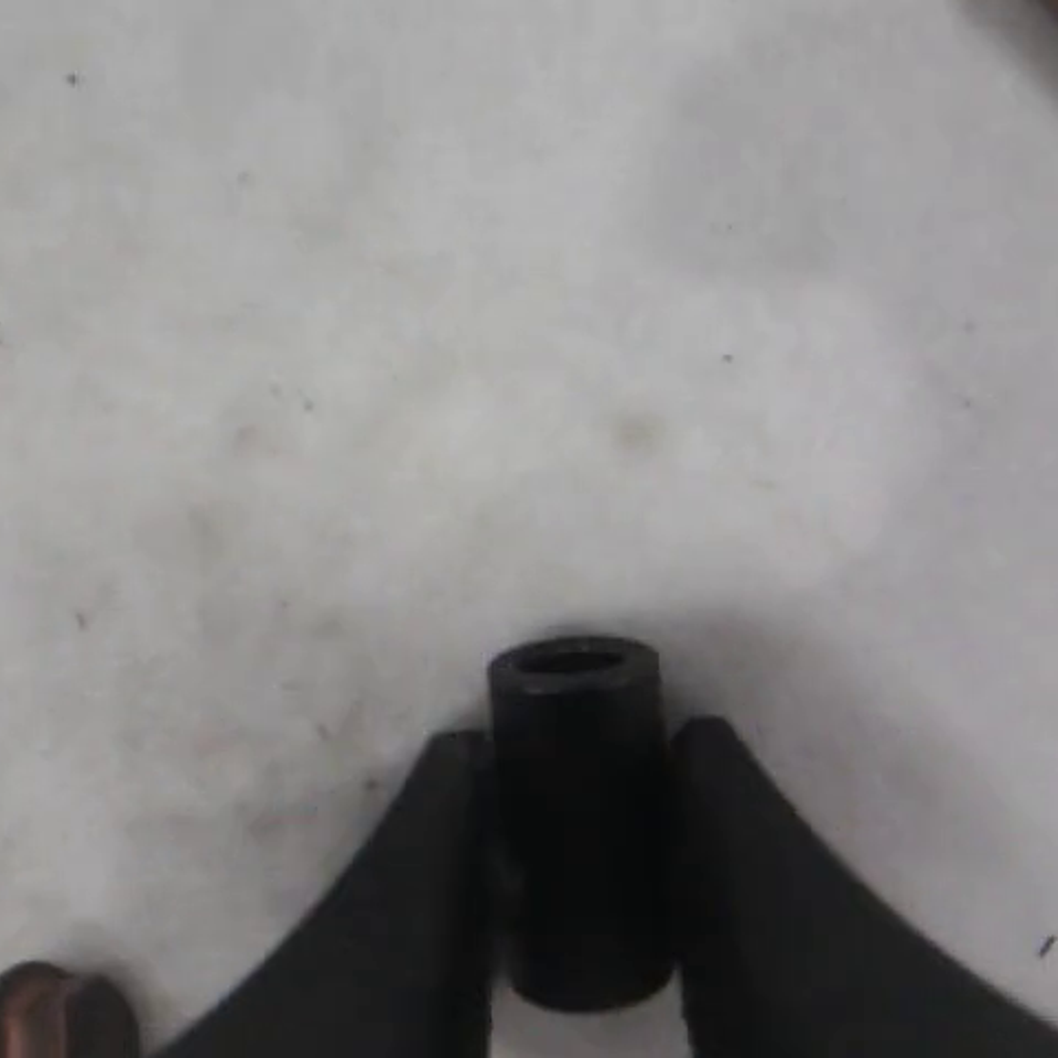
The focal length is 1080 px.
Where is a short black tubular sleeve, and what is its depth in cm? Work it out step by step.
Position in the image: (578, 849)
Edges: (574, 638), (593, 1010)
Size in pixels = sqrt((593 - 574)^2 + (1010 - 638)^2) = 372 px
Actual size ≈ 3.6 cm
Distance = focal length * actual size / size in pixels = 1080 * 3.6 / 372 = 10.5 cm
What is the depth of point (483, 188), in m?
0.110
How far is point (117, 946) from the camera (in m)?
0.116
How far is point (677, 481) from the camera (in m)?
0.114
